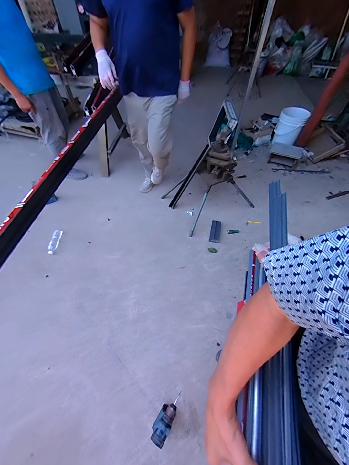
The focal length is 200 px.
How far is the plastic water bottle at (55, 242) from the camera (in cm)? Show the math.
Edges: (59, 230), (49, 254)
Physical span ~ 21.1 cm
Span in the image = sqrt((59 - 49)**2 + (254 - 230)**2) = 26 px
Depth = focal length * physical span / span in the image = 200 * 21.1 / 26 = 162.3 cm
